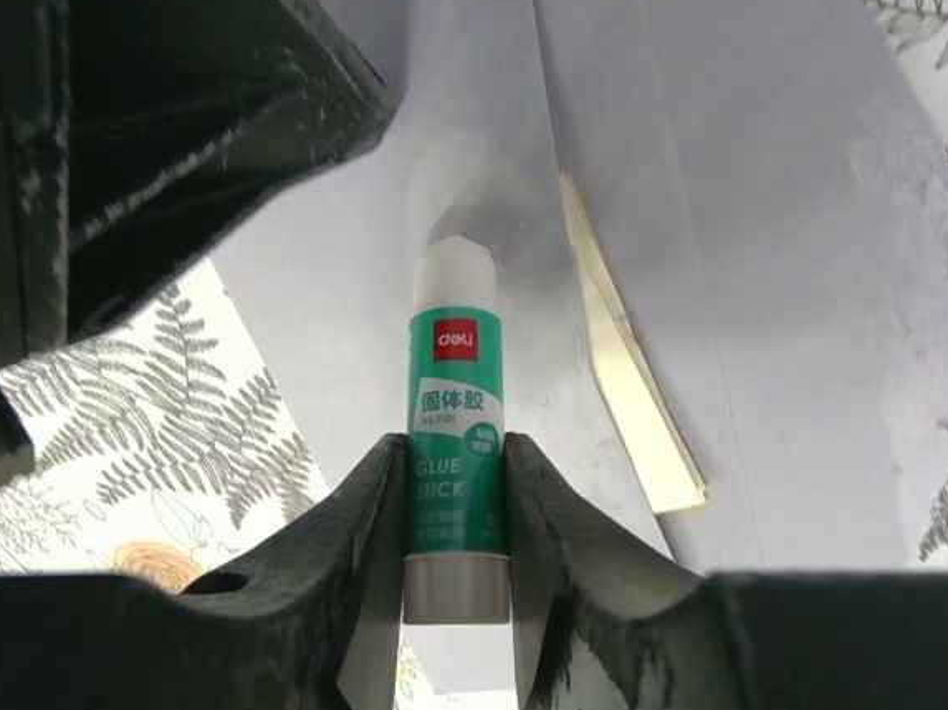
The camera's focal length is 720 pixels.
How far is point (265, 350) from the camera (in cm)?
18.7
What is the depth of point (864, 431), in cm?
16.8
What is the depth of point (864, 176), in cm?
14.0
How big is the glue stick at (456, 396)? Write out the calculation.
True size ≈ 7.5 cm
Endpoints: (456, 237), (456, 623)
Size in the image = 623 - 237 = 386 px
